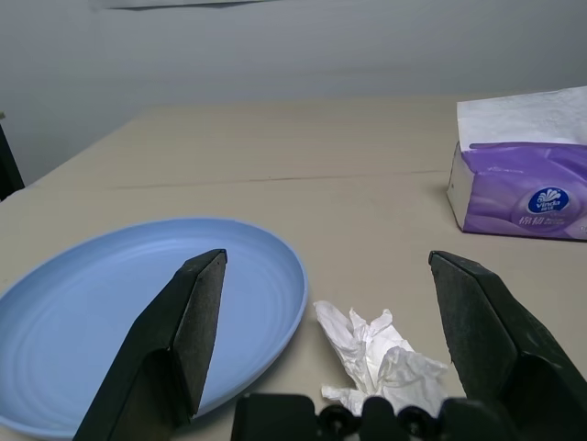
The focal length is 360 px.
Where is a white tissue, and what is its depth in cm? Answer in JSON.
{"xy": [547, 117], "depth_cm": 31.2}
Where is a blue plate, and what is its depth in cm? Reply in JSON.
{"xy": [68, 316], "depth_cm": 23.4}
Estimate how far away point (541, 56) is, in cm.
122.0
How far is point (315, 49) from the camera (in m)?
1.206
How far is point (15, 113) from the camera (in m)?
1.325
